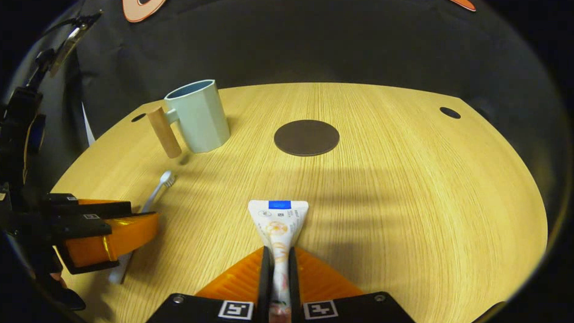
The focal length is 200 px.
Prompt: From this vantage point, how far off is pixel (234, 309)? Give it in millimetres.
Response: It's 57 mm away.

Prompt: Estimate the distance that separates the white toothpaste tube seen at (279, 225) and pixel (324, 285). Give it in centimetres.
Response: I'd say 6.5 cm.

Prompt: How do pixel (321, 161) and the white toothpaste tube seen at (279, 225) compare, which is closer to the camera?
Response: I'd say the white toothpaste tube seen at (279, 225).

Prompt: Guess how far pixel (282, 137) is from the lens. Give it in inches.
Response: Somewhere near 10.2 in.

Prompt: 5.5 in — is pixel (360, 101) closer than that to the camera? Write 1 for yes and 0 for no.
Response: 0

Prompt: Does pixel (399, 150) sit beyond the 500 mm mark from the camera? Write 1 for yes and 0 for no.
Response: 0

